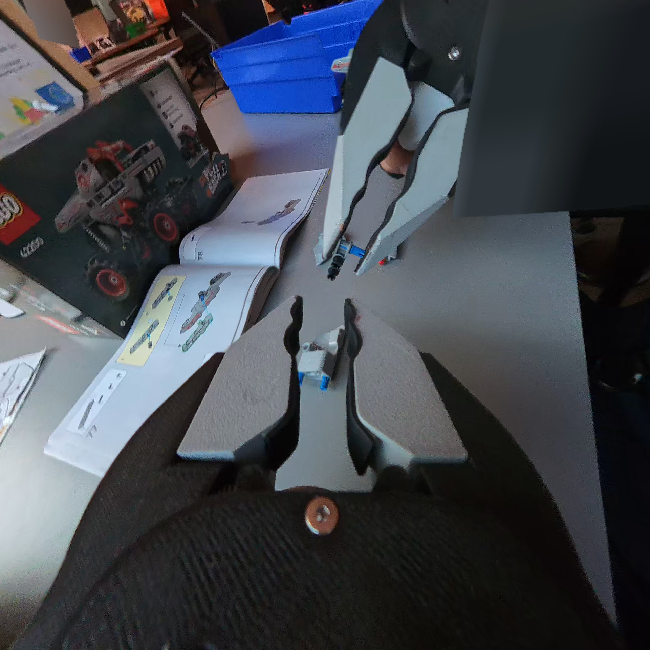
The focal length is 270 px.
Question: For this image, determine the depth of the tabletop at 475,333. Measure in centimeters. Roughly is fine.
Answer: That's 18 cm.

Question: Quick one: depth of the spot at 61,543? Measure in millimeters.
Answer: 166 mm.

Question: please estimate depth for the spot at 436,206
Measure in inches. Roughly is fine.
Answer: Maybe 6 in.

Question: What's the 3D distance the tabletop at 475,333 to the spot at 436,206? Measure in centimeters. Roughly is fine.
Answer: About 9 cm, straight-line.

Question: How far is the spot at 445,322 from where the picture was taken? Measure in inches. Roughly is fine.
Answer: Roughly 8 in.

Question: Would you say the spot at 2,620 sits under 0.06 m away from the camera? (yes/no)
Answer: No.

